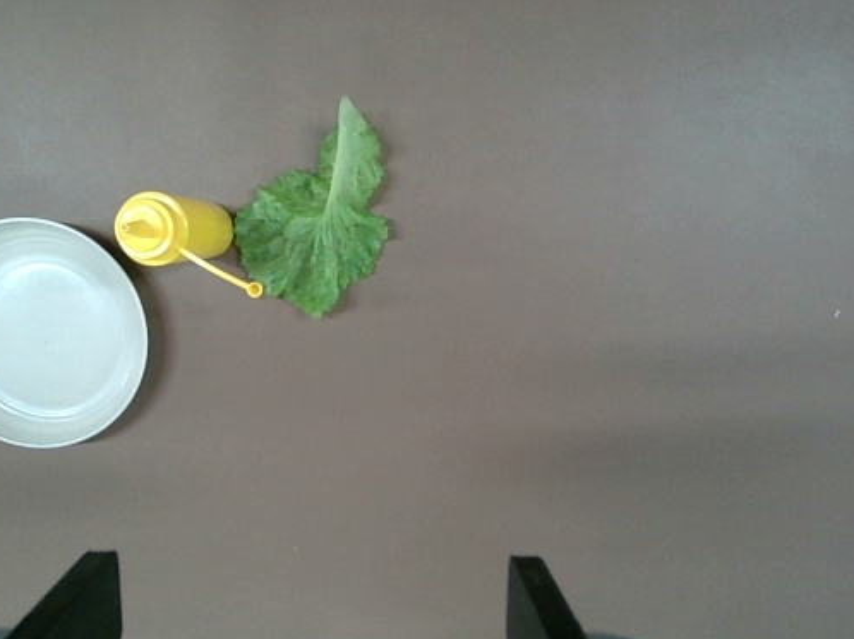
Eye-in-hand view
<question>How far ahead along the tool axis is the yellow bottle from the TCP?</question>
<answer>26.7 cm.</answer>
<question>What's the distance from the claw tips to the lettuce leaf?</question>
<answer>40.8 cm.</answer>
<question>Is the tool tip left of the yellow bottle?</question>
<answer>Nope.</answer>
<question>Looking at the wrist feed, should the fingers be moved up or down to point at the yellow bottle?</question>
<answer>Up.</answer>
